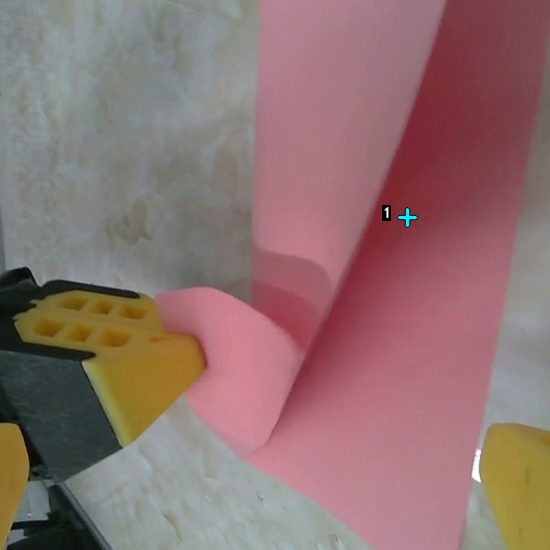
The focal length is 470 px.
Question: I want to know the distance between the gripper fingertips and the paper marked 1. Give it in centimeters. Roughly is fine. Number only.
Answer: 8

